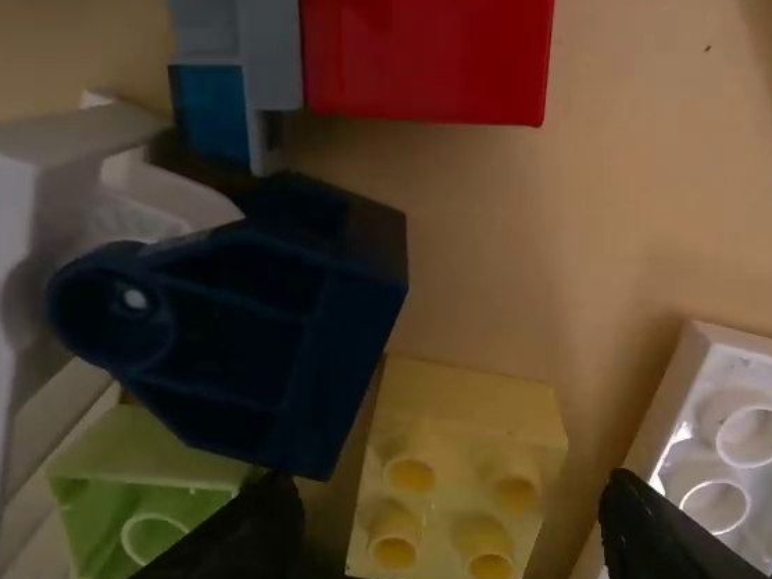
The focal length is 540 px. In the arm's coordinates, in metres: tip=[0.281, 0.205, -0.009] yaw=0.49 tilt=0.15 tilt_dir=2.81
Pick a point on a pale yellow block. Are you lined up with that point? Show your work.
Pale yellow block: at (456, 481)
Spot straight below the gripper: (449, 500)
Offset right in the picture ≈ 0.001 m
Offset up in the picture ≈ 0.006 m
Picture right, in the arm's axes = (cos(yaw), sin(yaw)) = (cos(0.49), sin(0.49)) = (0.882, 0.471)
Picture up, in the arm's axes = (-sin(yaw), cos(yaw)) = (-0.471, 0.882)
Move = offset right × picture right + offset up × picture up = 0.001 × (0.882, 0.471) + 0.006 × (-0.471, 0.882) = (-0.002, 0.006) m
Target = tip + move = (0.281, 0.205) + (-0.002, 0.006) = (0.279, 0.211) m
Length of the move = √((-0.002)² + 0.006²) = 0.006 m
Lined up (within 0.02 m)? 0.006 < 0.02, so yes
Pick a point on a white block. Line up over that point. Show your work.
White block: at (726, 451)
Spot straight below the gripper: (449, 500)
Offset right in the picture ≈ 0.051 m
Offset up in the picture ≈ 0.006 m
Picture right, in the arm's axes = (cos(yaw), sin(yaw)) = (cos(0.49), sin(0.49)) = (0.882, 0.471)
Picture up, in the arm's axes = (-sin(yaw), cos(yaw)) = (-0.471, 0.882)
Move = offset right × picture right + offset up × picture up = 0.051 × (0.882, 0.471) + 0.006 × (-0.471, 0.882) = (0.042, 0.029) m
Target = tip + move = (0.281, 0.205) + (0.042, 0.029) = (0.323, 0.234) m
Length of the move = √(0.042² + 0.029²) = 0.051 m
Already lined up (within 0.02 m)? 0.051 ≥ 0.02, so no
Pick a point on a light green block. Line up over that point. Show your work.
Light green block: at (145, 499)
Spot straight below the gripper: (449, 500)
Offset right in the picture ≈ -0.048 m
Offset up in the picture ≈ 0.006 m
Picture right, in the arm's axes = (cos(yaw), sin(yaw)) = (cos(0.49), sin(0.49)) = (0.882, 0.471)
Picture up, in the arm's axes = (-sin(yaw), cos(yaw)) = (-0.471, 0.882)
Move = offset right × picture right + offset up × picture up = -0.048 × (0.882, 0.471) + 0.006 × (-0.471, 0.882) = (-0.045, -0.017) m
Target = tip + move = (0.281, 0.205) + (-0.045, -0.017) = (0.236, 0.188) m
Length of the move = √((-0.045)² + (-0.017)²) = 0.048 m
Already lined up (within 0.02 m)? 0.048 ≥ 0.02, so no
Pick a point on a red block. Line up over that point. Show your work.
Red block: at (428, 36)
Spot straight below the gripper: (449, 500)
Offset right in the picture ≈ -0.001 m
Offset up in the picture ≈ 0.073 m
Picture right, in the arm's axes = (cos(yaw), sin(yaw)) = (cos(0.49), sin(0.49)) = (0.882, 0.471)
Picture up, in the arm's axes = (-sin(yaw), cos(yaw)) = (-0.471, 0.882)
Move = offset right × picture right + offset up × picture up = -0.001 × (0.882, 0.471) + 0.073 × (-0.471, 0.882) = (-0.035, 0.064) m
Target = tip + move = (0.281, 0.205) + (-0.035, 0.064) = (0.246, 0.269) m
Length of the move = √((-0.035)² + 0.064²) = 0.073 m
Already lined up (within 0.02 m)? 0.073 ≥ 0.02, so no
